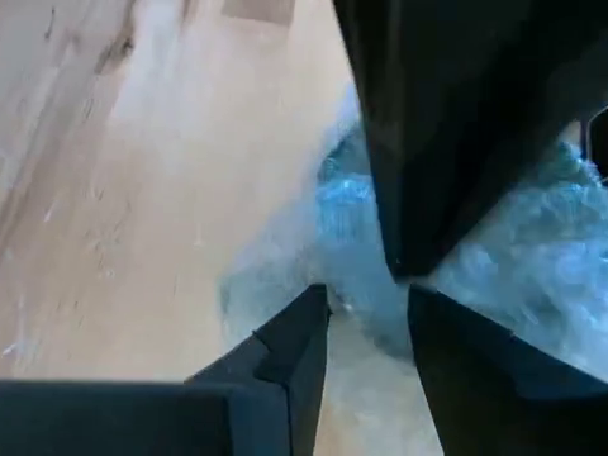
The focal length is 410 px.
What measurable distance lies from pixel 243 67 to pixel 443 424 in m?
0.223

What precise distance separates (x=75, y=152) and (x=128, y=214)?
0.047 metres

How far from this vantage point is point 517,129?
0.231 ft

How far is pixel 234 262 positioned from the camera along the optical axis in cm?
20.8

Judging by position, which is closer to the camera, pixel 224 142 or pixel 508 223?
pixel 508 223

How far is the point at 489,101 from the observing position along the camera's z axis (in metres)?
0.067

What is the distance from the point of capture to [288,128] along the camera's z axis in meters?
0.234

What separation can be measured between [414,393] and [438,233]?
5.21 inches

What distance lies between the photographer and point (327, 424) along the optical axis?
18.6 centimetres

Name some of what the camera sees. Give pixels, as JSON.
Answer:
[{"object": "bubble wrap", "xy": [346, 285]}]

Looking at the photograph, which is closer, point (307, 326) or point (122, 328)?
point (307, 326)

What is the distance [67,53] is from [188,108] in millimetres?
79

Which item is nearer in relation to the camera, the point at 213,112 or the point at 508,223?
the point at 508,223

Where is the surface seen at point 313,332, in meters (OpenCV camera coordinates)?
(0.002, 0.020, 0.078)

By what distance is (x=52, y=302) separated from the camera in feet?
0.645

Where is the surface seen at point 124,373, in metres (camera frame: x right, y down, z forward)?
(-0.082, 0.066, 0.188)

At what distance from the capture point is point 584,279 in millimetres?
103

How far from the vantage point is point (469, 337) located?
0.234ft
